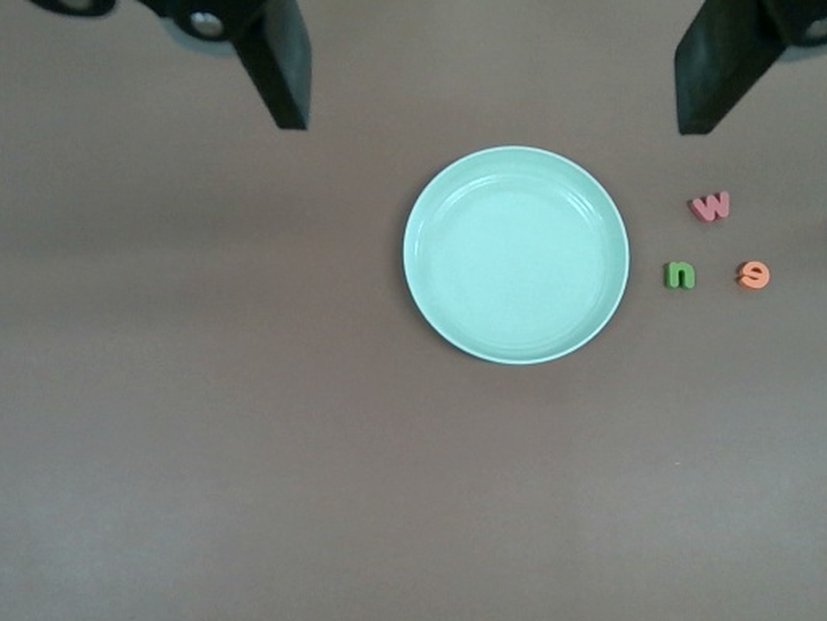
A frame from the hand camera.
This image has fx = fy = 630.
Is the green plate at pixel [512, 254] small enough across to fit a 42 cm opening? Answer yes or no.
Yes
